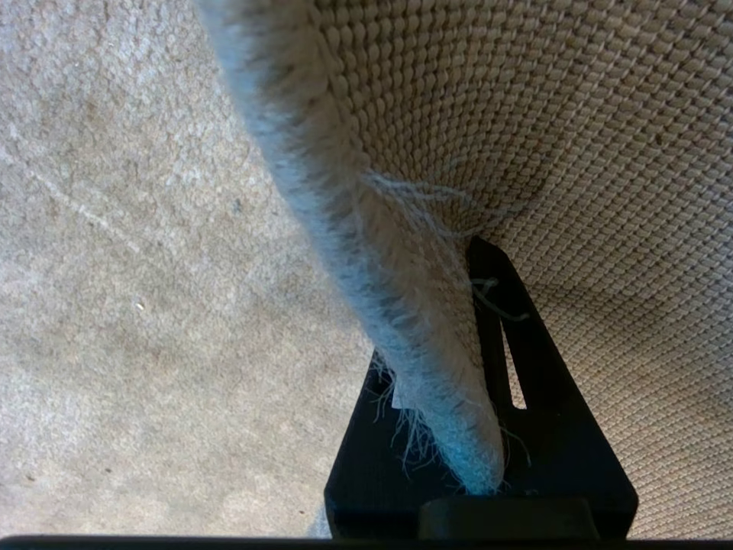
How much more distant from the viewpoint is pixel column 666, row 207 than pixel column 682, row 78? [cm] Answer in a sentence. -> Pixel column 666, row 207 is 2.1 centimeters farther back.
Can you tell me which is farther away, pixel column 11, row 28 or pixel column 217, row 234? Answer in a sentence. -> The farther one is pixel column 217, row 234.
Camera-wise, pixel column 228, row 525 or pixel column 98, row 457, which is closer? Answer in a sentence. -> The nearer one is pixel column 98, row 457.
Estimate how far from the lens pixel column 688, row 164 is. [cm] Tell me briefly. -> About 13.3 centimeters from the camera.
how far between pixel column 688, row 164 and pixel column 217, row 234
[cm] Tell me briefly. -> About 17.0 centimeters, straight-line.
